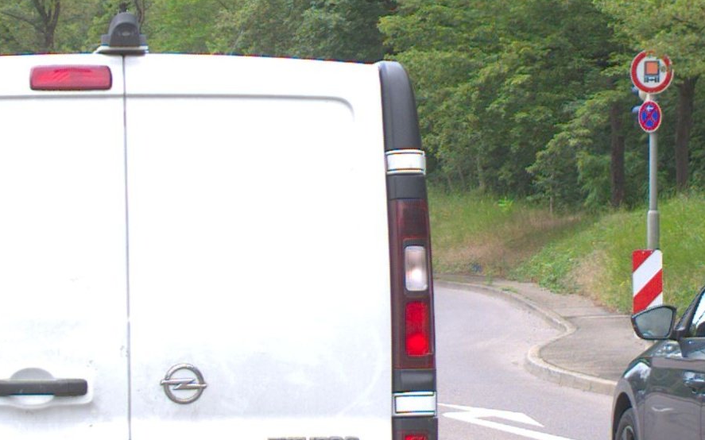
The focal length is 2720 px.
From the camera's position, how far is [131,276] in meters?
7.43

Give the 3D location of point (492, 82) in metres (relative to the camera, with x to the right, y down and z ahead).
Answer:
(2.80, -2.73, 54.64)

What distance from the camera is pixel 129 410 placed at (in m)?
7.40

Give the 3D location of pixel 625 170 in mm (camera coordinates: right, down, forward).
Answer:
(6560, -1184, 65638)

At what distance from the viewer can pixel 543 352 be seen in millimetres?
28583

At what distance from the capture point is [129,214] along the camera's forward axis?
292 inches

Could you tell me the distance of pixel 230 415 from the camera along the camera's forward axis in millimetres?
7429

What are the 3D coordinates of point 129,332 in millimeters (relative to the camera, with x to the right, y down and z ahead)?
(-608, 305, 7433)

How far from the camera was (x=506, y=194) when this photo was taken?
66.4 meters

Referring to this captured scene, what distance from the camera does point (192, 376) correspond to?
292 inches

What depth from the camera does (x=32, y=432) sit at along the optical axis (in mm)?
7382

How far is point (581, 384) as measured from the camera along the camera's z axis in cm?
2355
